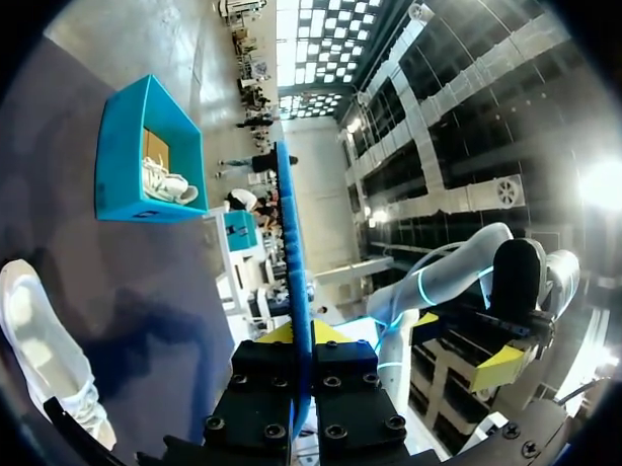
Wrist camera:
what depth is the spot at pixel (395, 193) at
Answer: Around 755cm.
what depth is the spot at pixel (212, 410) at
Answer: Around 47cm.
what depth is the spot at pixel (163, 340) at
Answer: Around 41cm.
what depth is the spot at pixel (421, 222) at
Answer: Around 657cm.
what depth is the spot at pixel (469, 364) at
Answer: Around 422cm.
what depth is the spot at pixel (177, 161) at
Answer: Around 61cm.
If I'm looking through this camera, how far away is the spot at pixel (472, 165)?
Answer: Around 436cm.
